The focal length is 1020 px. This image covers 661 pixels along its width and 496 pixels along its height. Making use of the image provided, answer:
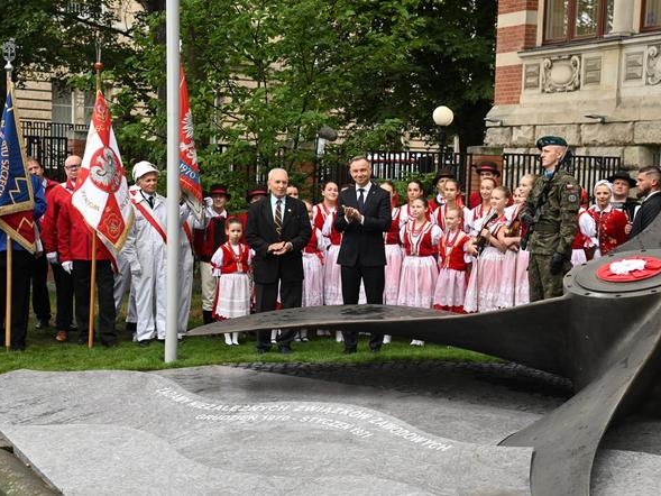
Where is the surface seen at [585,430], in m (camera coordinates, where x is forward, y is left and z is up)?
(5.32, -1.33, -0.95)

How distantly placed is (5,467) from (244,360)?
3603 millimetres

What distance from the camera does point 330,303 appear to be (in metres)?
10.9

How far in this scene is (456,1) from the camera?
85.5ft

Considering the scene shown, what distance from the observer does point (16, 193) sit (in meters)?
9.88

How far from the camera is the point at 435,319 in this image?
685cm

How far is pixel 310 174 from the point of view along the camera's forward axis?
41.4ft

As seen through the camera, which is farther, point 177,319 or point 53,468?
point 177,319

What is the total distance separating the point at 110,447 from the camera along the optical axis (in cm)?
567

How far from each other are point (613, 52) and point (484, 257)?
7347mm

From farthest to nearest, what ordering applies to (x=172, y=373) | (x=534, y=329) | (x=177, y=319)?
(x=177, y=319) > (x=172, y=373) > (x=534, y=329)

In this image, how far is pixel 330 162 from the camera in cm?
1254

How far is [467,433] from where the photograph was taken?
6330mm

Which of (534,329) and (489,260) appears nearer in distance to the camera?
(534,329)

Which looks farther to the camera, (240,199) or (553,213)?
(240,199)

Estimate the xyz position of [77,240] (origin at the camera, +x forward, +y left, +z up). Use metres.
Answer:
(10.15, 2.51, 0.07)

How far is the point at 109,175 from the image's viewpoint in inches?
399

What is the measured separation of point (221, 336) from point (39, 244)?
2106mm

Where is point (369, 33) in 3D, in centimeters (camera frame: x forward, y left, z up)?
(1240, -48, 261)

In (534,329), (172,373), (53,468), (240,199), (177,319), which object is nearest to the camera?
(53,468)

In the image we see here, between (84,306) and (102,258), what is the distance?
1.76ft

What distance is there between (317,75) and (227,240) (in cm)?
242

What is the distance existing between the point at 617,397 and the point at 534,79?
13.0 meters
